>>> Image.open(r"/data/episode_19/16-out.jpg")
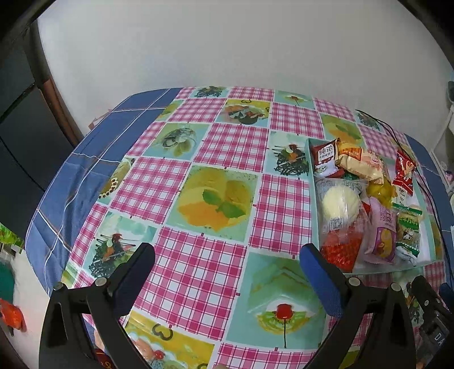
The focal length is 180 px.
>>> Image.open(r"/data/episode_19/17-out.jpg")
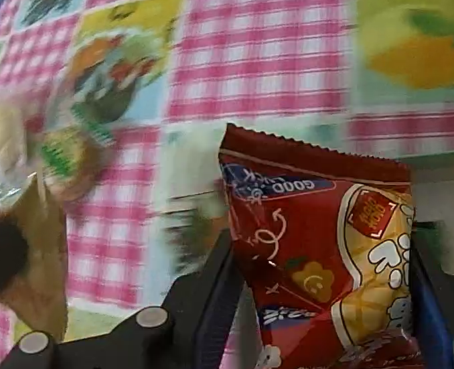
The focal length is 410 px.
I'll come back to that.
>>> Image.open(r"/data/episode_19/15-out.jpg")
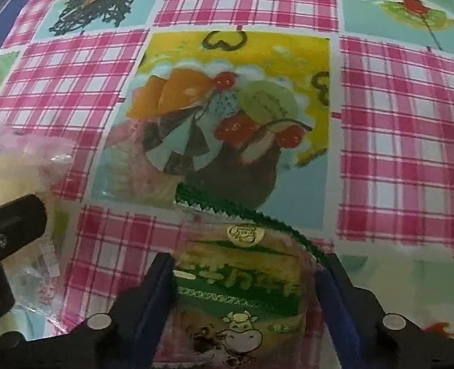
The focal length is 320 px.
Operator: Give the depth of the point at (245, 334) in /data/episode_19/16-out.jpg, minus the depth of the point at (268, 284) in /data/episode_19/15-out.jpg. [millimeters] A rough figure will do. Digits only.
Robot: 39
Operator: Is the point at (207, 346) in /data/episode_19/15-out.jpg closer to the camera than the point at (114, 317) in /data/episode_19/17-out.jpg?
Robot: yes
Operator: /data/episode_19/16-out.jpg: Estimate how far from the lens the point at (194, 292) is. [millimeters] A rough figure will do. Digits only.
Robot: 180
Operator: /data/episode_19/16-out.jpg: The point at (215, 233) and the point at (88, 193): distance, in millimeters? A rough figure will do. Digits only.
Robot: 286
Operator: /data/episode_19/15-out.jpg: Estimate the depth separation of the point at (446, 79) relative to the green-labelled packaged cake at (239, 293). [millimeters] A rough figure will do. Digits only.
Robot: 46
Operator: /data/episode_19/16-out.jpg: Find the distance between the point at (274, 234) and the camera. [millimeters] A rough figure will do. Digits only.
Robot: 218
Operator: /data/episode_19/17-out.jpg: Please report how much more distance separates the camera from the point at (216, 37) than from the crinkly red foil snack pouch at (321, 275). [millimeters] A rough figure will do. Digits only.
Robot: 188
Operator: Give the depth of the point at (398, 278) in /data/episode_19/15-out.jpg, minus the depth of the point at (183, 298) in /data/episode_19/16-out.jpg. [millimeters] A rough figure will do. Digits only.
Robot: -56
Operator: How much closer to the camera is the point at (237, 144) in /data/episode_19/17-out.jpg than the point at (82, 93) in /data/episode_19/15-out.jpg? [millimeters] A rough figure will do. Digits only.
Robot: 84
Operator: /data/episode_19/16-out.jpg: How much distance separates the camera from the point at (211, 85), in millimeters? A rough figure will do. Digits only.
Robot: 491
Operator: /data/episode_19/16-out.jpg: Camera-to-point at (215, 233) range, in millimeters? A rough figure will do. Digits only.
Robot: 224
